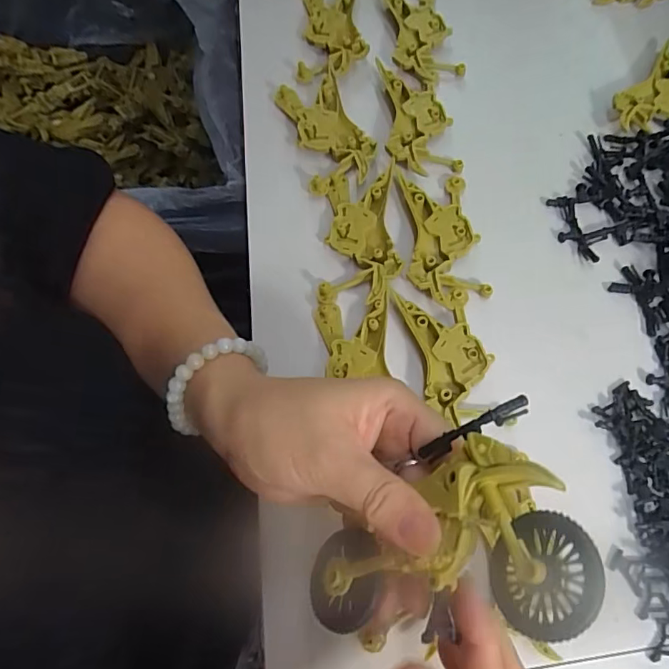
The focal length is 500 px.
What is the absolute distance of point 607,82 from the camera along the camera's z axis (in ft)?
1.18

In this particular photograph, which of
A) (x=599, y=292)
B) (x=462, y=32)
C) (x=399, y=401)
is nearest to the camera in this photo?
(x=399, y=401)

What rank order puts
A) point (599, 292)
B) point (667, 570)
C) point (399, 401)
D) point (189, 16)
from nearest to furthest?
point (399, 401) → point (667, 570) → point (599, 292) → point (189, 16)

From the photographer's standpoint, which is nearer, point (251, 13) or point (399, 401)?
point (399, 401)

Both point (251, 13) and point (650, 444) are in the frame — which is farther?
point (251, 13)

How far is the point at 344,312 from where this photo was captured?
32.2 cm

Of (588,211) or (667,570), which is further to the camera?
(588,211)

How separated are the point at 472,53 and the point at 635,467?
0.33m

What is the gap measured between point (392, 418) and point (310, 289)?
14.6cm

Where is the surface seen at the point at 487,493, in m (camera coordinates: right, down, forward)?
(0.054, 0.055, 0.165)

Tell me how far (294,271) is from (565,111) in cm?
23.6

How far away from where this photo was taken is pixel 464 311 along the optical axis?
0.31 meters

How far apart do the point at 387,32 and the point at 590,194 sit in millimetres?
228

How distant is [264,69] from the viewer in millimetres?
399

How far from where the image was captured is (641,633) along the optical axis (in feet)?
0.77

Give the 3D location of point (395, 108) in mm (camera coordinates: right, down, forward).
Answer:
(48, -163, 365)

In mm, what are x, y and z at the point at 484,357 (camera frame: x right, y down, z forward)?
(92, 14, 290)

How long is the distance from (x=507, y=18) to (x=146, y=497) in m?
0.49

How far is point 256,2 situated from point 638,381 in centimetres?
41.4

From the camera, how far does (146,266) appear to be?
30.2 cm

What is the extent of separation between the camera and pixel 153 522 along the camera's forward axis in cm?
42.8

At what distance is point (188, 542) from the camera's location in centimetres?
42.9

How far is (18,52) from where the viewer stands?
77.8cm
